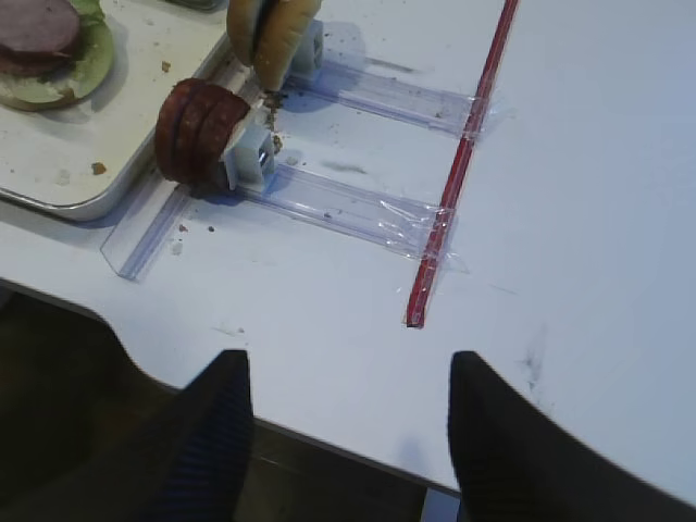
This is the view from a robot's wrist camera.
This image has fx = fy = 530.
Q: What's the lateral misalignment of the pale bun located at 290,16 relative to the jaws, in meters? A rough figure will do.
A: 0.03m to the left.
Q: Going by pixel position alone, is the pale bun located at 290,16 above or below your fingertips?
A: Above.
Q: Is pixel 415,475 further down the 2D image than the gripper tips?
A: Yes.
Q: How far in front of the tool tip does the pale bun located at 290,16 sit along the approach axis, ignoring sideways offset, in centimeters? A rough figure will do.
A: Approximately 26cm.
